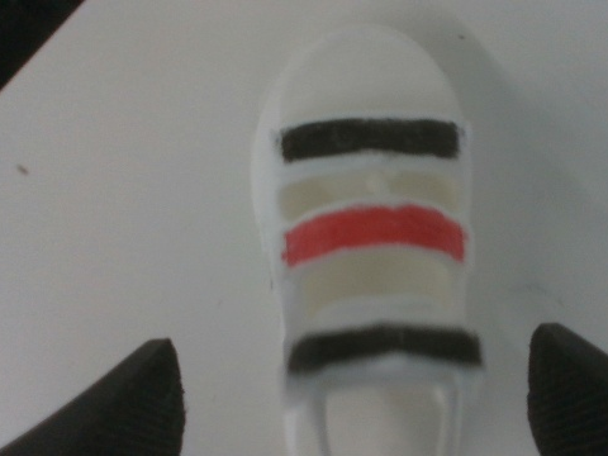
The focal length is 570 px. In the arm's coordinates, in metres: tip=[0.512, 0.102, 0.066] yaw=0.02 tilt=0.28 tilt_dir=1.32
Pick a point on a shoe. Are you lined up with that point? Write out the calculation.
Shoe: at (371, 241)
Where the gripper would land: (363, 359)
Offset right in the picture ≈ 0.003 m
Offset up in the picture ≈ 0.025 m
Picture right, in the arm's axes = (cos(yaw), sin(yaw)) = (cos(0.02), sin(0.02)) = (1.000, 0.020)
Picture up, in the arm's axes = (-sin(yaw), cos(yaw)) = (-0.020, 1.000)
Move = offset right × picture right + offset up × picture up = 0.003 × (1.000, 0.020) + 0.025 × (-0.020, 1.000) = (0.003, 0.025) m
New position = tip + move = (0.512, 0.102) + (0.003, 0.025) = (0.515, 0.127) m
Length of the move = √(0.003² + 0.025²) = 0.025 m
Lined up (within 0.02 m)? 0.025 ≥ 0.02, so no
